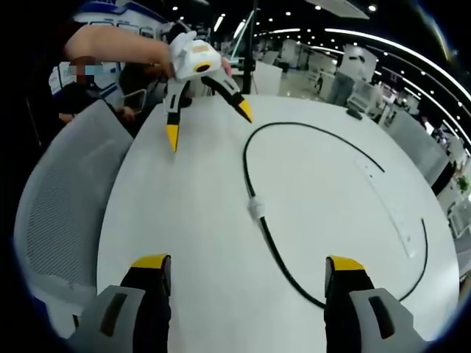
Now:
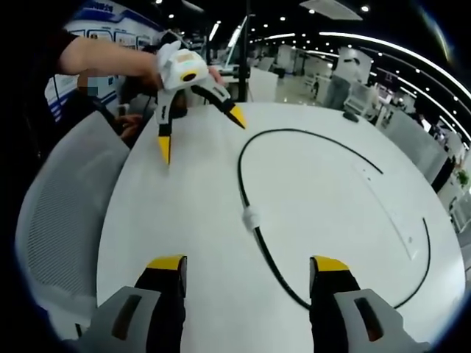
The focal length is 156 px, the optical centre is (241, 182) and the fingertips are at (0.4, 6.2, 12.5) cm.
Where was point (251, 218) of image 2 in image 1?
[257, 208]
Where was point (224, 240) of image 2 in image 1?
[229, 230]
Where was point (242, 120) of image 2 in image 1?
[248, 112]
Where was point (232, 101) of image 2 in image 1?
[240, 94]
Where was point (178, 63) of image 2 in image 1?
[193, 53]
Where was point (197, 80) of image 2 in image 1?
[209, 71]
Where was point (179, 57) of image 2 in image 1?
[194, 48]
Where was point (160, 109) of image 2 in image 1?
[169, 97]
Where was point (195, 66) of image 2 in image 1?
[210, 57]
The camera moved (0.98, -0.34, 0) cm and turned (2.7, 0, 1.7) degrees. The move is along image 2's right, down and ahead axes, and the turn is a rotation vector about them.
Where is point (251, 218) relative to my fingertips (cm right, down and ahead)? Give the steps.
In image 1: (257, 208)
Lens distortion: small
Without the rotation = (257, 208) rotated by (-2.7, 0, -1.7) degrees = (258, 215)
Parallax in x = 258 - 251 = 7 px, too small to triangulate
Depth ~ 22.9 cm
Right of the camera = (x - centre x) * depth / focal length = (251 - 241) * 22.9 / 156 = 1.5 cm
Down from the camera = (y - centre y) * depth / focal length = (218 - 182) * 22.9 / 156 = 5.3 cm
From the fingertips = (right, down, depth) - fingertips = (1.5, 5.3, 22.9) - (0.4, 6.2, 12.5) = (1.1, -0.9, 10.4) cm
Between the fingers? no
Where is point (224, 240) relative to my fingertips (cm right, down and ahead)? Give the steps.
In image 1: (229, 230)
Lens distortion: small
Without the rotation = (229, 230) rotated by (-2.7, 0, -1.7) degrees = (230, 239)
Parallax in x = 230 - 224 = 6 px, too small to triangulate
Depth ~ 20.6 cm
Right of the camera ~ -2.5 cm
Down from the camera ~ 8.0 cm
From the fingertips = (right, down, depth) - fingertips = (-2.5, 8.0, 20.6) - (0.4, 6.2, 12.5) = (-2.9, 1.8, 8.1) cm
Between the fingers? no
